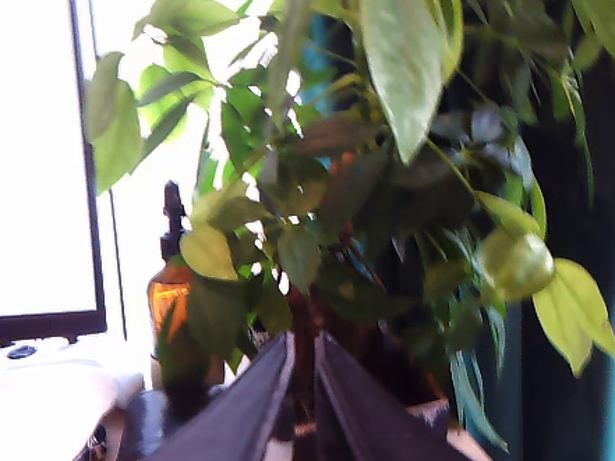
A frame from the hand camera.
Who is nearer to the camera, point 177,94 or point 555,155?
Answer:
point 177,94
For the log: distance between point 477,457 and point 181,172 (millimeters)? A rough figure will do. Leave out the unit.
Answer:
324
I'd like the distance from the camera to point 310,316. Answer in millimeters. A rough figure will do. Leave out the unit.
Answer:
522
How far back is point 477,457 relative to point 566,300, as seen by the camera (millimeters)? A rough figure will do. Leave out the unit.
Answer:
92
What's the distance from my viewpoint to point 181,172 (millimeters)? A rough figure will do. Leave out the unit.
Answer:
541
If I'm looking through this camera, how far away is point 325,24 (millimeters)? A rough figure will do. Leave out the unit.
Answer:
524
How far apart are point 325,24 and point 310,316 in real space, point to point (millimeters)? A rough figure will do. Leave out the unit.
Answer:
243
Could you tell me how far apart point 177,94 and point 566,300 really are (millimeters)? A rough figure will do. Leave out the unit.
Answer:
311
